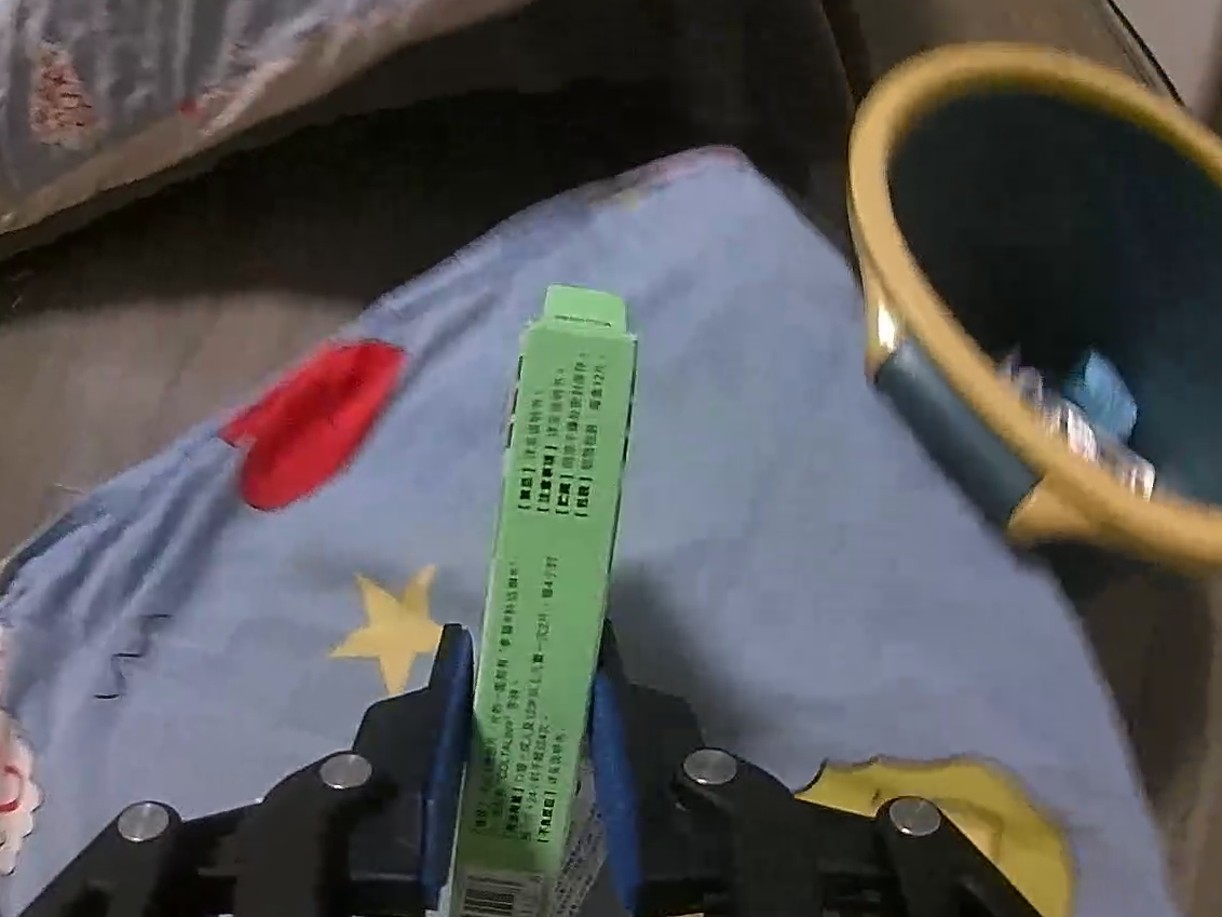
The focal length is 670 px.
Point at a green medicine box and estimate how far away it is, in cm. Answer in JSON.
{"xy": [544, 615], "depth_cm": 10.1}
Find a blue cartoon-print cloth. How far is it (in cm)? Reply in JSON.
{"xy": [178, 644], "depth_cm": 26.3}
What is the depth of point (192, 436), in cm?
29.6
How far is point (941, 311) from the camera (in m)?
0.180
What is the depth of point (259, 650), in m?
0.250
